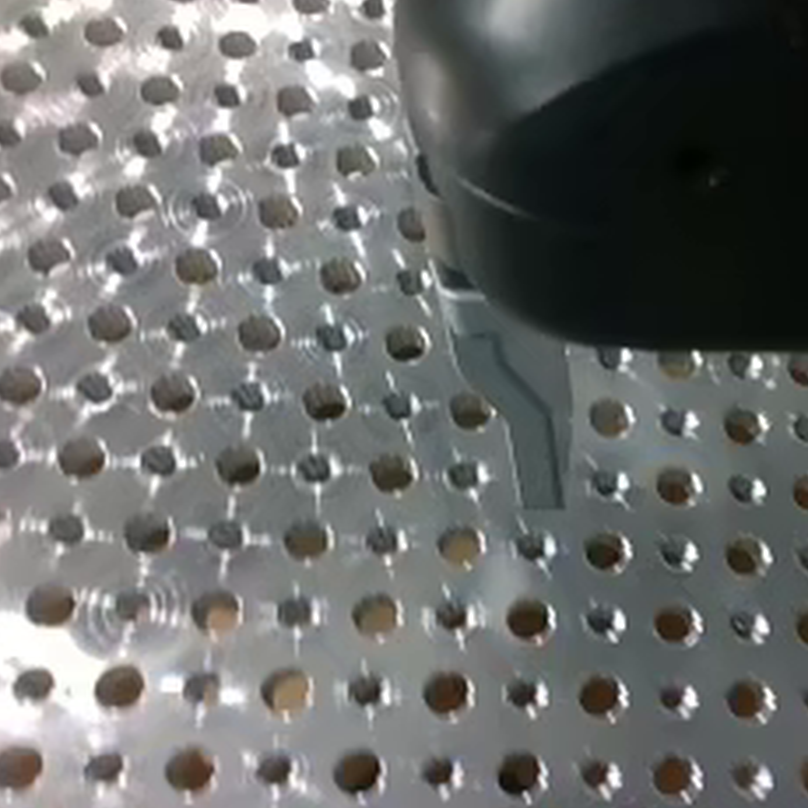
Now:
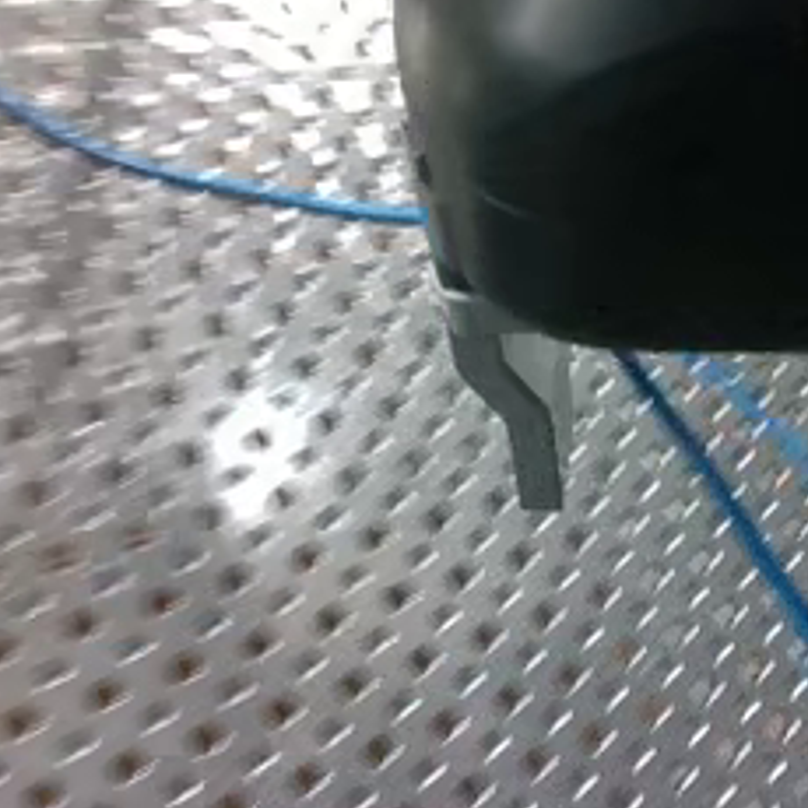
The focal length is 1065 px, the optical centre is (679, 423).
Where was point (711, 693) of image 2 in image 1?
out of view
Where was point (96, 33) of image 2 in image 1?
out of view
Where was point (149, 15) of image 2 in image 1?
out of view
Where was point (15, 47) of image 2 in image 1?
out of view
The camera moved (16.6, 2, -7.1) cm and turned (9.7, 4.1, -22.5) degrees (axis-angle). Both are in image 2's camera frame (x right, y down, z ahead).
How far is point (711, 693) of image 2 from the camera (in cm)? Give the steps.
In image 1: out of view, so can't triangulate
Depth by eye ≈ 34.0 cm
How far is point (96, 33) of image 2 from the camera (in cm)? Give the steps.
In image 1: out of view, so can't triangulate
Depth by eye ≈ 35.5 cm
